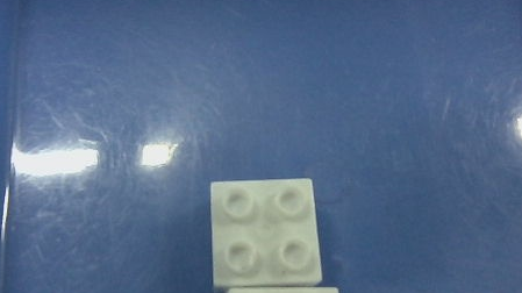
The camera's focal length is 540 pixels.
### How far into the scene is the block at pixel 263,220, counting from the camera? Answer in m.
Estimated at 0.162 m.

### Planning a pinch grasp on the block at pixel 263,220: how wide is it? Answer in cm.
Best guess: 3.1 cm.

